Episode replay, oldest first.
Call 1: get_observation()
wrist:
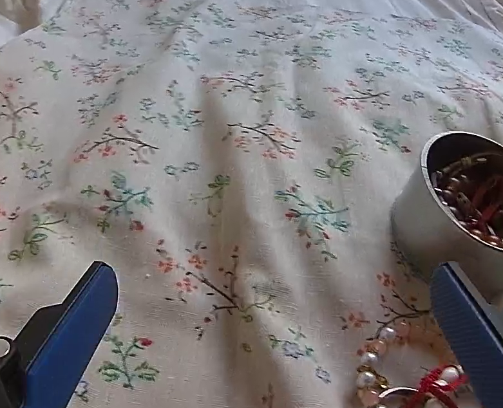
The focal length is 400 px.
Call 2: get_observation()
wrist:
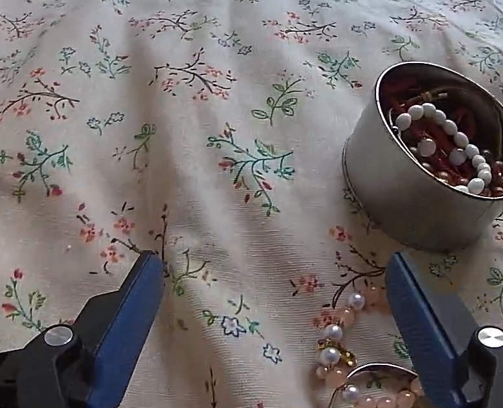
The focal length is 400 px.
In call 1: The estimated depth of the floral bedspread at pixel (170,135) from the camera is 11.4 inches.
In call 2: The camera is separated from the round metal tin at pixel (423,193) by 6.6 inches.
